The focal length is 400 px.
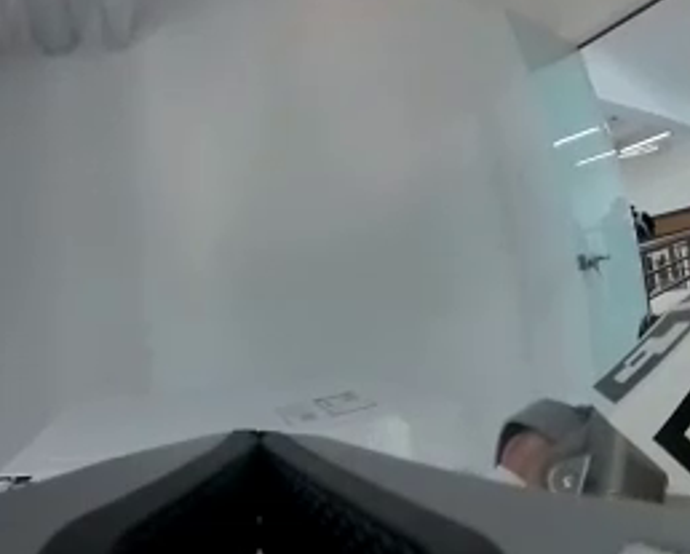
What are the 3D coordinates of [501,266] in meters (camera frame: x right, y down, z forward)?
(0.663, -0.038, 1.718)

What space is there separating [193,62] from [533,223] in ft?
5.267

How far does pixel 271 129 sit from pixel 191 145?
0.288m

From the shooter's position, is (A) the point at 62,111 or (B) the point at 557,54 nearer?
(A) the point at 62,111

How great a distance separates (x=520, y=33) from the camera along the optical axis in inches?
80.64

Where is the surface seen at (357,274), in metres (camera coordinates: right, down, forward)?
(0.042, -0.008, 1.398)

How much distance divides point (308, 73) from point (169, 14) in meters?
0.572

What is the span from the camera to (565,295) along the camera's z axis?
1.892 metres

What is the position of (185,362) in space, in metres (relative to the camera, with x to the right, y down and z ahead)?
(-0.459, 0.262, 1.120)

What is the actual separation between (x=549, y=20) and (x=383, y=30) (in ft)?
5.204

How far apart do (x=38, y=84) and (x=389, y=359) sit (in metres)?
1.519

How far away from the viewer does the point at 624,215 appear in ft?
7.328

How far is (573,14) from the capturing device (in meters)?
2.235

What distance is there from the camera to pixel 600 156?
7.236ft

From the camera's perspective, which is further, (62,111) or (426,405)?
(62,111)

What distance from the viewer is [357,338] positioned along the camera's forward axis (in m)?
1.375

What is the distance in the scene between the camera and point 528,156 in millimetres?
1894

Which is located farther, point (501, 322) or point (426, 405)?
point (501, 322)

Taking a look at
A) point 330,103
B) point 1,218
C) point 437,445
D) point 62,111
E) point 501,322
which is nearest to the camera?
point 437,445

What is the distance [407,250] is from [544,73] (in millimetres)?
1490

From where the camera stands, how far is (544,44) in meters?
2.137

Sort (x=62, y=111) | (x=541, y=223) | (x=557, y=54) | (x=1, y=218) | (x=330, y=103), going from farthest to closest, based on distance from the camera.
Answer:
(x=557, y=54), (x=541, y=223), (x=330, y=103), (x=62, y=111), (x=1, y=218)

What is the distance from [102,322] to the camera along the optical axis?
102.4 centimetres
